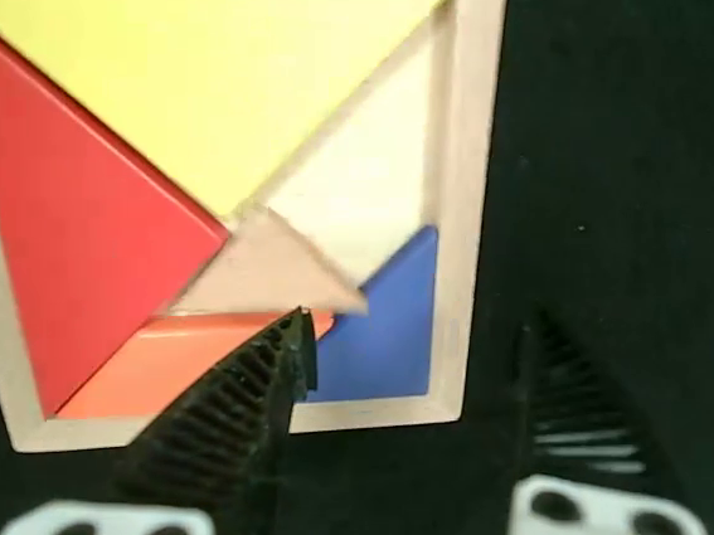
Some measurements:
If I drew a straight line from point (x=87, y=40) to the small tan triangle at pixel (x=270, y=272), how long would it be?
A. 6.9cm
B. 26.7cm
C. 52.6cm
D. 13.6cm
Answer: A
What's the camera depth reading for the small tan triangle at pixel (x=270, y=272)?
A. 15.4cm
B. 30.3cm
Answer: A
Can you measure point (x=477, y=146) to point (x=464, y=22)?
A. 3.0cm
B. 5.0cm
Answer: A
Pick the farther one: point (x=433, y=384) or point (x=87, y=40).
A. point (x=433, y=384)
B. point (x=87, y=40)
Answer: A
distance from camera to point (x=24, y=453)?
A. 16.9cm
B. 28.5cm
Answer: A
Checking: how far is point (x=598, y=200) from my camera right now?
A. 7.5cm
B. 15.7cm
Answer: B
